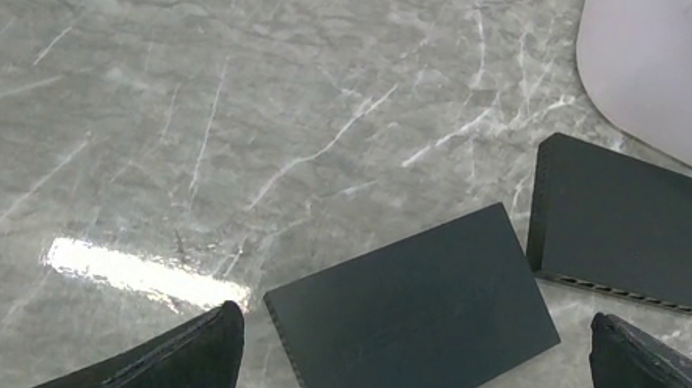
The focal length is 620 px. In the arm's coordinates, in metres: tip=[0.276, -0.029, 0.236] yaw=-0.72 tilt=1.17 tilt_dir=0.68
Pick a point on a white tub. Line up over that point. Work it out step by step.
White tub: pixel (630, 44)
Going straight down, the gripper lands at: (282, 372)
Gap right in the image ~ 0.195 m
Gap up in the image ~ 0.213 m
Image right, in the arm's axes = (cos(yaw), sin(yaw)) = (cos(-0.72), sin(-0.72)) = (0.752, -0.659)
Image up, in the arm's axes = (-sin(yaw), cos(yaw)) = (0.659, 0.752)
Move = gap right * image right + gap up * image up = 0.195 * (0.752, -0.659) + 0.213 * (0.659, 0.752) = (0.287, 0.032) m
Goal = tip + move = (0.276, -0.029) + (0.287, 0.032) = (0.563, 0.003) m
Length of the move = sqrt(0.287**2 + 0.032**2) = 0.289 m
Lined up to begin with (within 0.02 m)? 0.289 >= 0.02, so no
